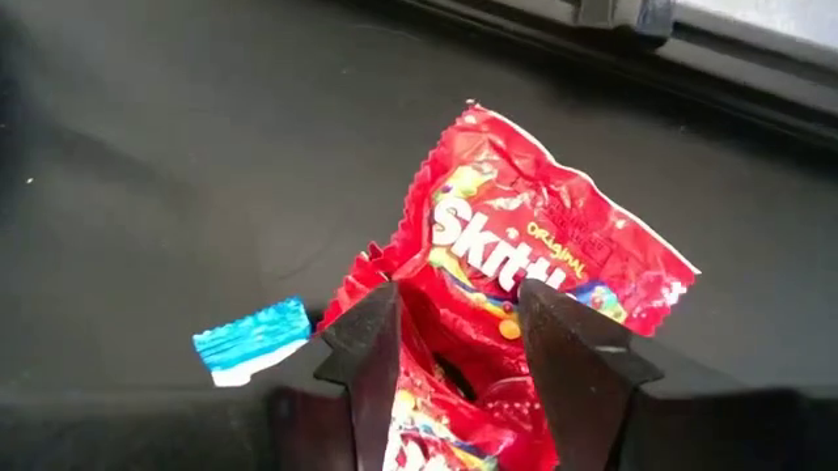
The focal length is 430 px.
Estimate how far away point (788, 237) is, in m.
0.124
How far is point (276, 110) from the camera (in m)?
0.149
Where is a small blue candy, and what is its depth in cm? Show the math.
Location: (252, 334)
Edges: (205, 365), (311, 323)
Size in the image = sqrt((311 - 205)**2 + (365 - 323)**2) = 114 px
Real size ~ 3.2 cm
Depth = focal length * real size / size in the image = 430 * 3.2 / 114 = 12.1 cm
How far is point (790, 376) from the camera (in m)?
0.115
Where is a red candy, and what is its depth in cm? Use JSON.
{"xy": [550, 207], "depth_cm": 11.5}
